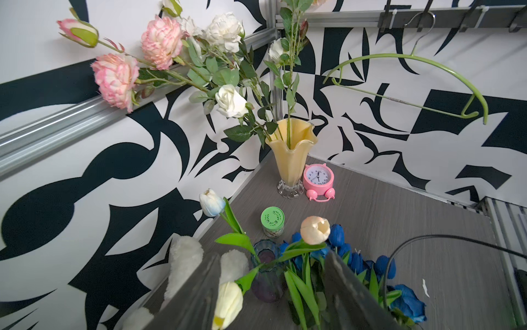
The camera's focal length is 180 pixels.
Compared with the blue tulip near (335, 237), does the cream tulip near (315, 230) need the focus ring turned more toward minimum focus?
Answer:
yes
Suppose a sound pulse were emitted from the camera. Which would it hit sooner, the cream tulip near (315, 230) or the blue tulip near (335, 237)?
Answer:
the cream tulip
